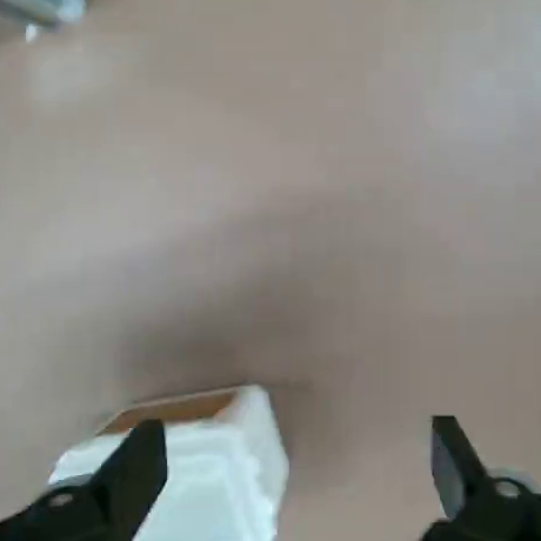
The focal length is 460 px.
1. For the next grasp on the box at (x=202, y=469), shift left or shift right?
Left
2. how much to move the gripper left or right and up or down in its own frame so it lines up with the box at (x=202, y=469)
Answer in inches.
Left 4.5 inches; down 7.1 inches
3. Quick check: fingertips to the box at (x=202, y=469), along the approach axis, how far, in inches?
10.4 inches
